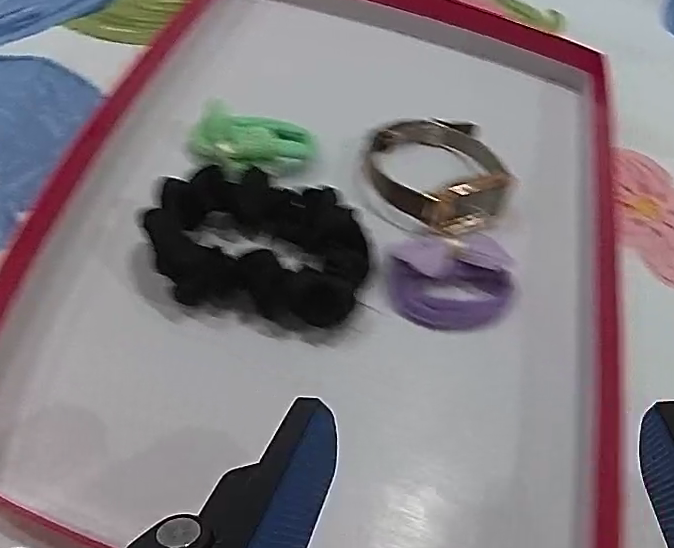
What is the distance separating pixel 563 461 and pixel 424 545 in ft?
0.198

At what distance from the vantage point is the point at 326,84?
0.288 metres

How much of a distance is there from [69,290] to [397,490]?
0.135m

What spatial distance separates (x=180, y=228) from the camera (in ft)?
0.697

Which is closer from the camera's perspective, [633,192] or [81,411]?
[81,411]

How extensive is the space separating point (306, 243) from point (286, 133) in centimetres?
6.0

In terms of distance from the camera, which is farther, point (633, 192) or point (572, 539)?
point (633, 192)

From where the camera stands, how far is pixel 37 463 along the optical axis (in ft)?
0.584

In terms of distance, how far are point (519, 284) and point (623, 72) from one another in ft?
0.576

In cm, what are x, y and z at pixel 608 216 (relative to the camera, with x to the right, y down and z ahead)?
(11.2, -2.4, 23.9)

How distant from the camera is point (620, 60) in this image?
0.328 meters

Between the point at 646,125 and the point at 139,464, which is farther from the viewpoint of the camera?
the point at 646,125

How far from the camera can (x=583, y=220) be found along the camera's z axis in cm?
26.5

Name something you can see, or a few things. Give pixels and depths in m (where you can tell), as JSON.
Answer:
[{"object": "black scrunchie", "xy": [256, 256], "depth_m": 0.213}, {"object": "gold watch", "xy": [440, 181]}, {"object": "purple bow tie", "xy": [450, 287]}, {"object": "red-rimmed tray", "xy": [606, 297], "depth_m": 0.220}, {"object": "green hair tie", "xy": [252, 137]}]

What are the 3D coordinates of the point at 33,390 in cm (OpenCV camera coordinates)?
(-10.6, 3.9, 19.1)

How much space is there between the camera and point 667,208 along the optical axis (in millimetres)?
281

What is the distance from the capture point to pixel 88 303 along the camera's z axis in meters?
0.212

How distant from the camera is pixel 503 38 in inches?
12.14
